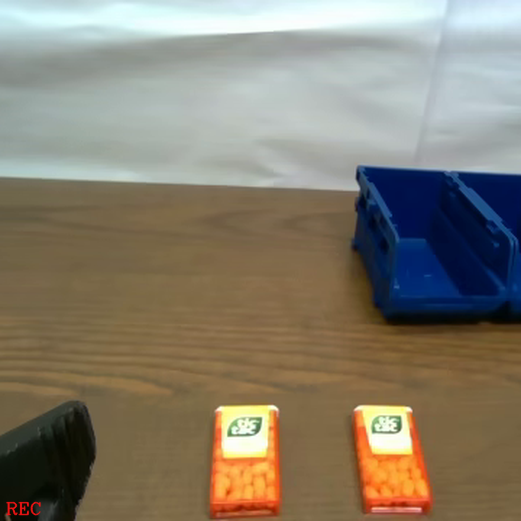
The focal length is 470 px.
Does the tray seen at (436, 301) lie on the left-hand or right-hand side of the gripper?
right
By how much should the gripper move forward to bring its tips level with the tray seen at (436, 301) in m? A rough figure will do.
0.25 m
